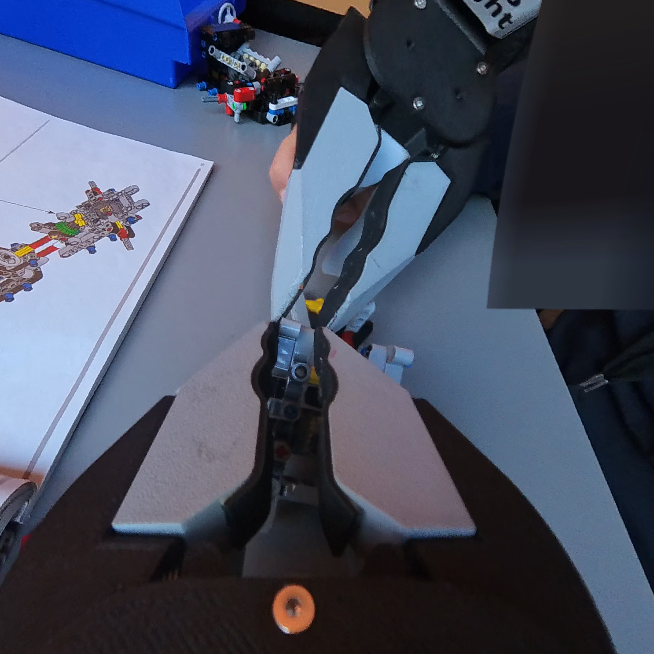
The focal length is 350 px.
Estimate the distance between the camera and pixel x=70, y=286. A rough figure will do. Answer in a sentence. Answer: The depth is 7 in.
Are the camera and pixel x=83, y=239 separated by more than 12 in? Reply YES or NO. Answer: NO
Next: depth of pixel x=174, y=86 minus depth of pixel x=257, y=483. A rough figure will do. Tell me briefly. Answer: Looks like 11 in.
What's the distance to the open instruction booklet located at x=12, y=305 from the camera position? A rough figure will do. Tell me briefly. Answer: Looks like 7 in.
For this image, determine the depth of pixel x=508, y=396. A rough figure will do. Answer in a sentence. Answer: The camera is 9 in from pixel x=508, y=396.
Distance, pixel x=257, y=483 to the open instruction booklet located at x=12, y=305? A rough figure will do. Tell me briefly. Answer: Estimated: 7 in.
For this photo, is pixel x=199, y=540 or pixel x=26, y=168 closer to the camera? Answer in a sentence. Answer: Pixel x=199, y=540 is closer to the camera.
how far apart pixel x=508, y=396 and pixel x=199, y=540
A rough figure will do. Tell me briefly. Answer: Roughly 9 in.
